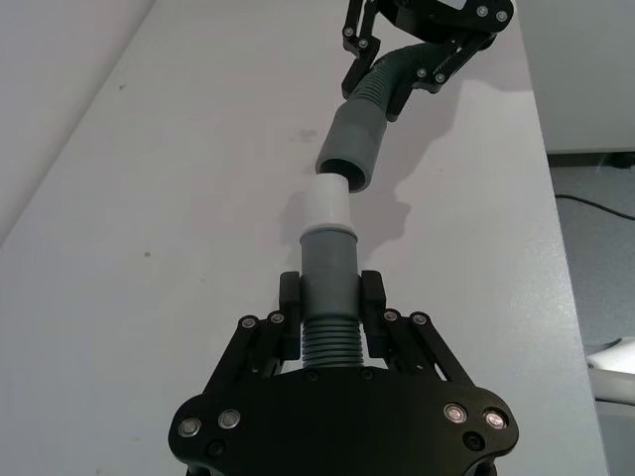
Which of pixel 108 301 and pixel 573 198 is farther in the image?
pixel 573 198

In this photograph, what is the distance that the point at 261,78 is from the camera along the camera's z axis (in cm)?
47.5

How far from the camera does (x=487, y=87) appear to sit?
40.7 cm

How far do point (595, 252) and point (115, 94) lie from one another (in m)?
1.190

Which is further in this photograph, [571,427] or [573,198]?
[573,198]

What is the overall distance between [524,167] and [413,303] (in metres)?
0.167

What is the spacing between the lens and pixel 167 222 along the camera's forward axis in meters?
0.373

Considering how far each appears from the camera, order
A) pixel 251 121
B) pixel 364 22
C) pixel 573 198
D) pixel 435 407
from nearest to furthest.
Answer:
pixel 435 407, pixel 364 22, pixel 251 121, pixel 573 198

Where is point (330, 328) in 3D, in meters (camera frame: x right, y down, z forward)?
(0.006, 0.034, 0.151)

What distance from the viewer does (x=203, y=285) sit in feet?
1.078

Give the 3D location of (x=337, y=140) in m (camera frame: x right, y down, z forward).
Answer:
(0.011, -0.049, 0.194)

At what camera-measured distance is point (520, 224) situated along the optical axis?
0.314 m

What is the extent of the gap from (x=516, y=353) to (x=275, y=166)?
0.871 feet

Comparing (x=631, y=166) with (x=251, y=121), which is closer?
(x=251, y=121)

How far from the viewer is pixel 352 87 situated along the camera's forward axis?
22.5 cm

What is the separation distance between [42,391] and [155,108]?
12.98 inches

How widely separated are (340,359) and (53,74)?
533 millimetres

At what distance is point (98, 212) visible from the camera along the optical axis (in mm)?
394

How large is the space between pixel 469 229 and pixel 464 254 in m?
0.024

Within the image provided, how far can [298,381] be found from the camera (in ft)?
0.361

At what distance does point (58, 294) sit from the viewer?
13.74 inches

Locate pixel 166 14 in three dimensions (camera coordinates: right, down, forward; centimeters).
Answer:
(-23.7, -35.5, 60.8)

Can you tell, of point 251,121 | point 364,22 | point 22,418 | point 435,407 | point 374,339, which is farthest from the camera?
point 251,121
